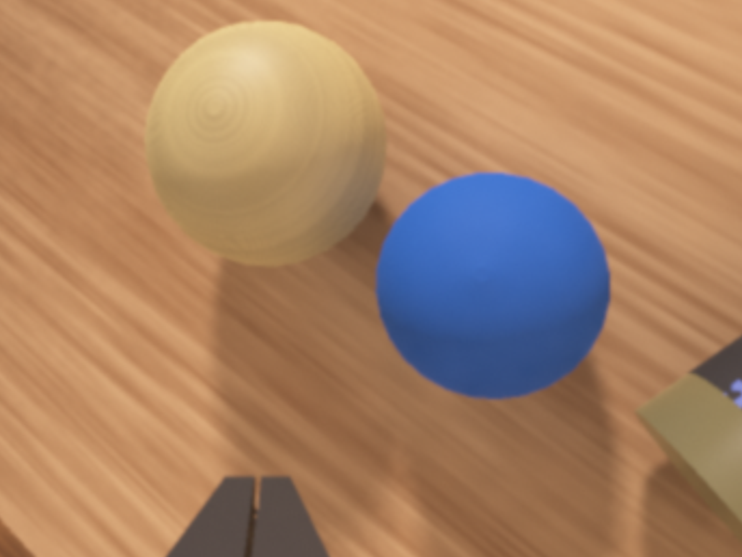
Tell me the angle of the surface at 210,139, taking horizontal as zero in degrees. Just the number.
11
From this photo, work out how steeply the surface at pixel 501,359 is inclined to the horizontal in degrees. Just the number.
41
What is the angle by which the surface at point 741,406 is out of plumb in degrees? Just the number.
43
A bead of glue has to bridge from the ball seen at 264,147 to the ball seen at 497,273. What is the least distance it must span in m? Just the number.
0.009
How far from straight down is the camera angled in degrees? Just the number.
13
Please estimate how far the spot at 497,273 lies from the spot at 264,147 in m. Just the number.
0.059
